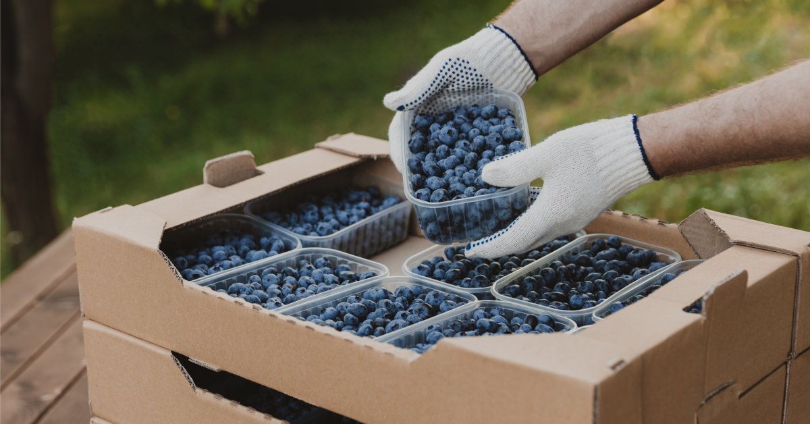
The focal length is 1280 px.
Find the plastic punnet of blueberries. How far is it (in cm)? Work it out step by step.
Pixel: (385, 310)
Edge pixels: (300, 319), (464, 299)
Apparent size = √((464 − 300)² + (319 − 299)²) = 165 px
True size ≈ 14.9 cm
Depth = focal length × true size ÷ apparent size = 1280 × 14.9 ÷ 165 = 115.6 cm
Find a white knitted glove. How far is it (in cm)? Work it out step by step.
Pixel: (566, 181)
Edge pixels: (466, 251), (637, 134)
Apparent size = √((637 − 466)² + (251 − 134)²) = 207 px
True size ≈ 19.0 cm
Depth = focal length × true size ÷ apparent size = 1280 × 19.0 ÷ 207 = 117.5 cm
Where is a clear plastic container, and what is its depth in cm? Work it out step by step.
Pixel: (465, 313)
Edge pixels: (377, 339), (575, 323)
Apparent size = √((575 − 377)² + (339 − 323)²) = 199 px
True size ≈ 17.4 cm
Depth = focal length × true size ÷ apparent size = 1280 × 17.4 ÷ 199 = 111.9 cm
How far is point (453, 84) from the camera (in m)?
1.32
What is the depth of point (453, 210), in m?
1.19
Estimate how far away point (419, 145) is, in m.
1.27
